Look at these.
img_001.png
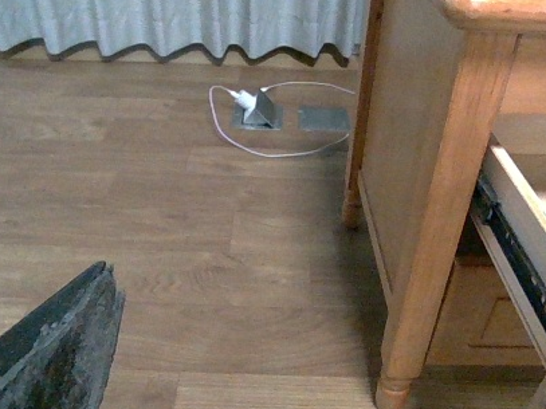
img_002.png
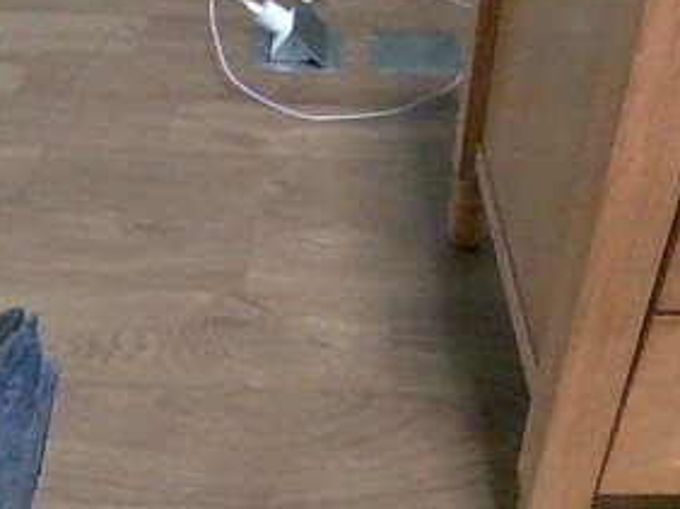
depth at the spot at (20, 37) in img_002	129 centimeters.
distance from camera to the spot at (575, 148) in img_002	52 centimeters.
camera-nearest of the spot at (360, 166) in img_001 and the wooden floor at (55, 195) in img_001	The spot at (360, 166) in img_001.
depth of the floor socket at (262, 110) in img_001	131 centimeters.
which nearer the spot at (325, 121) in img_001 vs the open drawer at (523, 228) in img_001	The open drawer at (523, 228) in img_001.
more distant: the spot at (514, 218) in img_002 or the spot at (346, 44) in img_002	The spot at (346, 44) in img_002.
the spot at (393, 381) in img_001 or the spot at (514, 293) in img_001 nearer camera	The spot at (514, 293) in img_001.
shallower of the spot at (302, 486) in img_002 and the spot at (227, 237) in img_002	The spot at (302, 486) in img_002.
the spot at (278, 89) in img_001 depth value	145 centimeters.
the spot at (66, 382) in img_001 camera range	8 centimeters.
